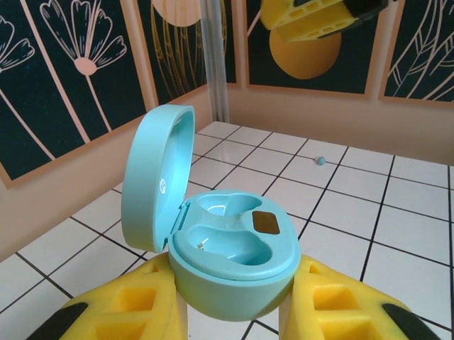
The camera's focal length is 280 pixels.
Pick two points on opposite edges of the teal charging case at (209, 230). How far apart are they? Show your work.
True span ≈ 5.5 cm
Edge pixels: (132, 144), (277, 306)
Span in the image = √((277 - 132)² + (306 - 144)²) = 217 px
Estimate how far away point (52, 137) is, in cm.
49.2
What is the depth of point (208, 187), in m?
0.583
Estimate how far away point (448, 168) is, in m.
0.572
